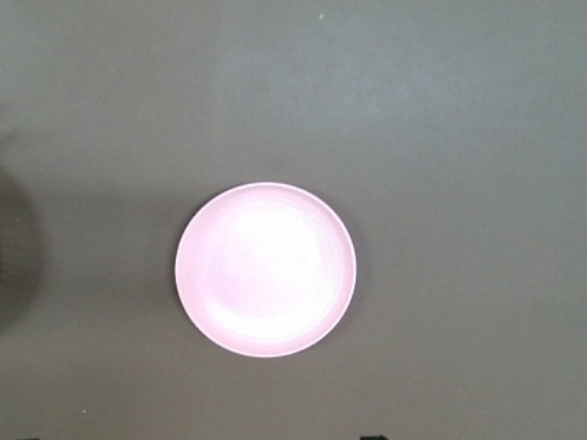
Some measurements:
**Question:** please estimate depth for the spot at pixel (265, 183)
(in millimeters) Roughly is fine. Just the number.
**Answer:** 588

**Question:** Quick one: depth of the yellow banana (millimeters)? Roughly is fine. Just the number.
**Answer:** no yellow banana visible

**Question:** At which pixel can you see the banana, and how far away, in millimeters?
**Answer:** not found

